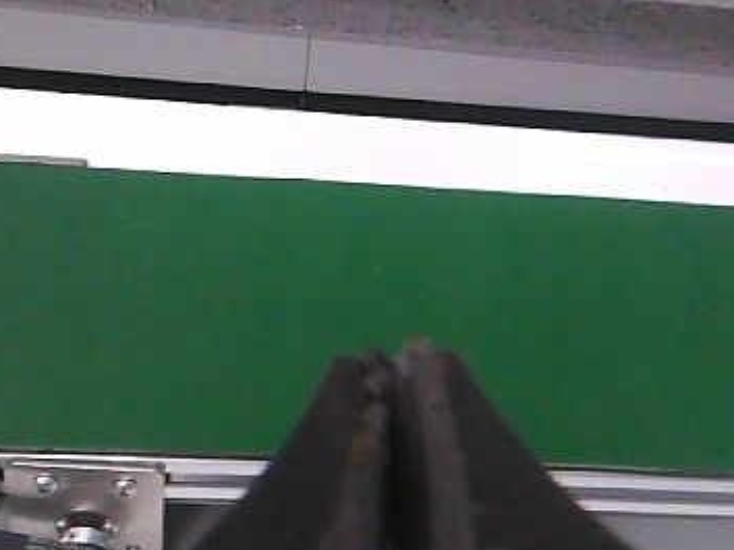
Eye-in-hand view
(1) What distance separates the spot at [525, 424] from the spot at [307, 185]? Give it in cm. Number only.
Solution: 14.9
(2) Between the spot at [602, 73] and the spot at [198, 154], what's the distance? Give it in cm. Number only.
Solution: 24.5
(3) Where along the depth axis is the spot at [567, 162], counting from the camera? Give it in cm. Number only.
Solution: 59.7
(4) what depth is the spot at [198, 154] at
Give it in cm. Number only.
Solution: 56.7
